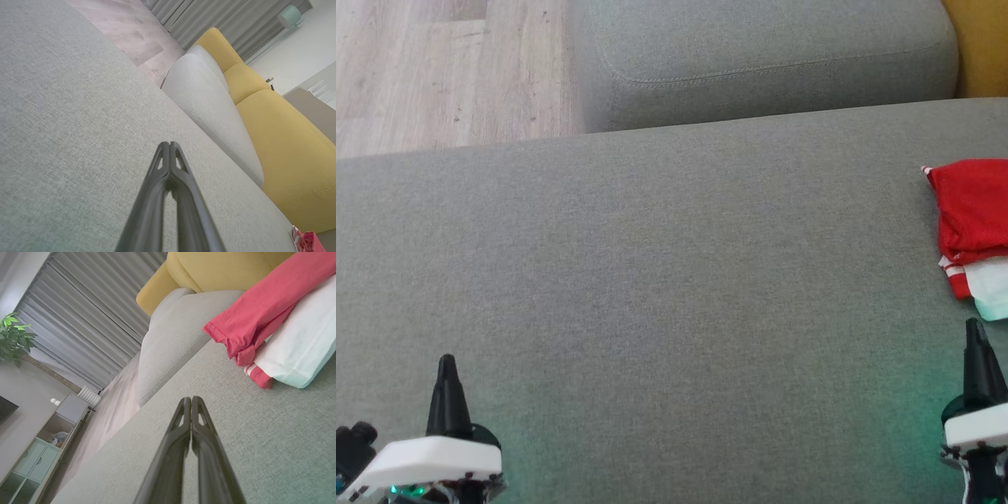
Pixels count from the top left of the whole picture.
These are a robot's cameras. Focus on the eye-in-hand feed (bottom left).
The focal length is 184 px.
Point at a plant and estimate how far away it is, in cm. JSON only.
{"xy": [2, 339], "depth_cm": 247.9}
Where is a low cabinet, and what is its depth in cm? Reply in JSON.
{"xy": [43, 452], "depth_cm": 197.9}
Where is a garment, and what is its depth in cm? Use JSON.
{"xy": [309, 312], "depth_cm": 16.4}
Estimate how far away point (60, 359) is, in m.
3.596
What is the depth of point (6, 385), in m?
2.498
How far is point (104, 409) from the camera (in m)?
2.657
